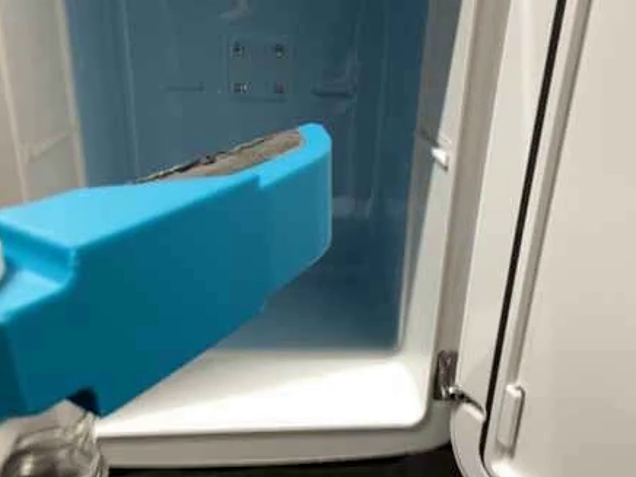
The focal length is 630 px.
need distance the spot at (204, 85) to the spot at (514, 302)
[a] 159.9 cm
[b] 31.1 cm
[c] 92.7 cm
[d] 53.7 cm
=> [b] 31.1 cm
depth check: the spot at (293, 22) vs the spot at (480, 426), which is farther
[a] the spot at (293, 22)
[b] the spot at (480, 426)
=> [a] the spot at (293, 22)
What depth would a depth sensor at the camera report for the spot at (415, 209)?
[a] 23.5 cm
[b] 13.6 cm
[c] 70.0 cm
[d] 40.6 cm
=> [d] 40.6 cm
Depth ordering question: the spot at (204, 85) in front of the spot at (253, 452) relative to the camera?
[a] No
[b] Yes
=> [a] No
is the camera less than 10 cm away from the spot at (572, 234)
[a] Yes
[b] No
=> [b] No
